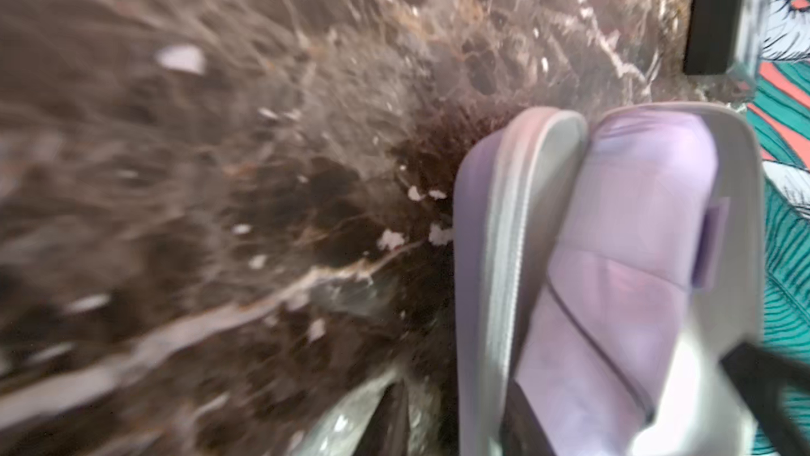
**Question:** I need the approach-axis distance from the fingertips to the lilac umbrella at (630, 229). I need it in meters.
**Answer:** Around 0.037 meters forward.

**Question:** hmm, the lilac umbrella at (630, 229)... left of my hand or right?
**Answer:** The answer is right.

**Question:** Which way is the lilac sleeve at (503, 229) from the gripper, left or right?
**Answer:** The lilac sleeve at (503, 229)? right.

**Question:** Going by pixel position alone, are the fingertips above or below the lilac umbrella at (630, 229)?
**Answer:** In the picture, the fingertips are below the lilac umbrella at (630, 229).

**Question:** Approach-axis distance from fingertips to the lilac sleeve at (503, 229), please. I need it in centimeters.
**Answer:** About 0.6 centimeters, forward only.

